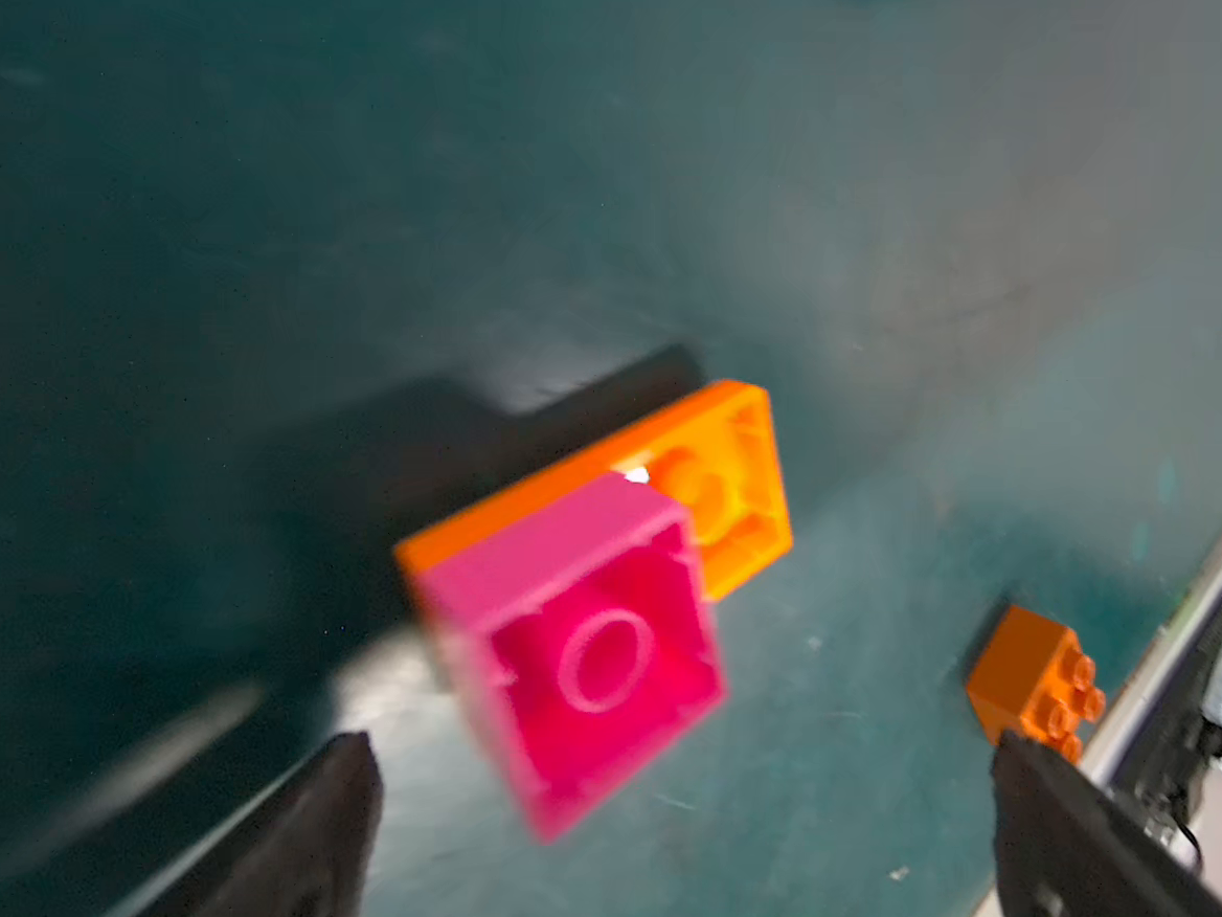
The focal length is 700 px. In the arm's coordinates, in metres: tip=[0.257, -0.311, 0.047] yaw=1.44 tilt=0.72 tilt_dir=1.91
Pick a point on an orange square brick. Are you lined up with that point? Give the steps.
Orange square brick: at (1033, 692)
Where the gripper would land if lowered straight down: (674, 764)
Offset right in the image ≈ 0.135 m
Offset up in the image ≈ -0.048 m (measured parallel to the ground, though from here the point appears above the landing spot)
Image right, in the arm's axes = (cos(yaw), sin(yaw)) = (cos(1.44), sin(1.44)) = (0.130, 0.991)
Image up, in the arm's axes = (-sin(yaw), cos(yaw)) = (-0.991, 0.130)
Move = offset right × image right + offset up × image up = 0.135 × (0.130, 0.991) + (-0.048) × (-0.991, 0.130) = (0.065, 0.128) m
Goal = tip + move = (0.257, -0.311) + (0.065, 0.128) = (0.322, -0.183) m
Length of the move = √(0.065² + 0.128²) = 0.144 m
Lined up (within 0.02 m)? 0.144 ≥ 0.02, so no
